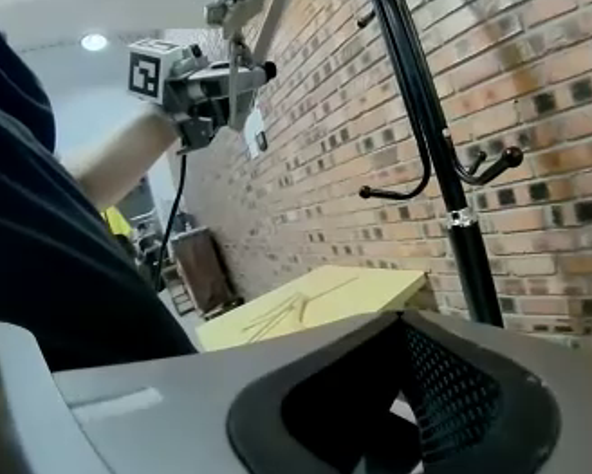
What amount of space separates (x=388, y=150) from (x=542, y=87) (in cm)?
46.2

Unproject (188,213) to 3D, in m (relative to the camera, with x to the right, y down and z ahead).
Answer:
(-1.959, -0.377, 5.185)

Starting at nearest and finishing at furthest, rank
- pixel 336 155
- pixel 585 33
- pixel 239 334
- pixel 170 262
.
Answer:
pixel 585 33 → pixel 239 334 → pixel 336 155 → pixel 170 262

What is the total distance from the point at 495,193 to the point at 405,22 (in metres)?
0.440

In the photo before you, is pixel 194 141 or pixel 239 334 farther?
pixel 239 334

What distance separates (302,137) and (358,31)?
1.703 feet

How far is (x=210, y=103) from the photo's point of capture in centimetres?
36.1

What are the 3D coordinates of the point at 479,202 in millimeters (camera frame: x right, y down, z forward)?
(431, -70, 545)

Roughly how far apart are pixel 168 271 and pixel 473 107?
15.458ft

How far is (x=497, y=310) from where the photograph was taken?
337mm

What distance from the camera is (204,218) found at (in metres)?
3.847

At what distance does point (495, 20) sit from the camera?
0.335 metres

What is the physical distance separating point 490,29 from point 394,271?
30.87 inches

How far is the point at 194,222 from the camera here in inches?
191.45

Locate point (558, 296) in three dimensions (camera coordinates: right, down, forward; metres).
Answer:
(0.584, 0.180, 0.443)

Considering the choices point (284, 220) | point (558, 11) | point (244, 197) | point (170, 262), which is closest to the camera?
point (558, 11)

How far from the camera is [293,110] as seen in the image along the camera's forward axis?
1116 millimetres

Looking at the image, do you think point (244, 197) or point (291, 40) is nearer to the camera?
point (291, 40)

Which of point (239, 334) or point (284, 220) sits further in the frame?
point (284, 220)

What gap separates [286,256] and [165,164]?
5406 millimetres

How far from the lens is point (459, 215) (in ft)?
1.064

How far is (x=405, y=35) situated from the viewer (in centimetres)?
28.3

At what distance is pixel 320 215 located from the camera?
121.0cm
